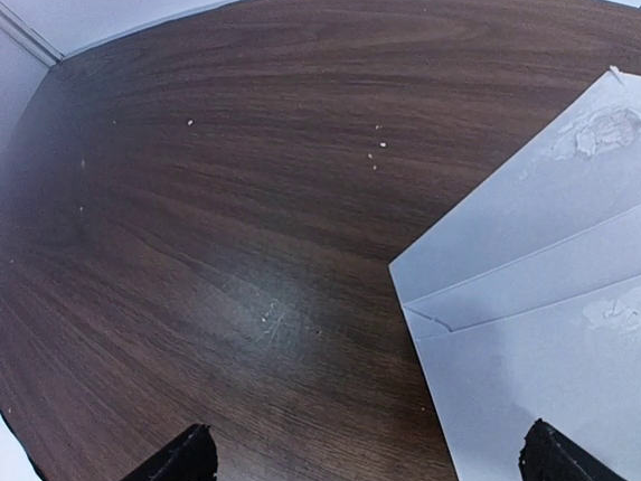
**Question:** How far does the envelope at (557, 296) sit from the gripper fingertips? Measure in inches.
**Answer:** 3.6 inches

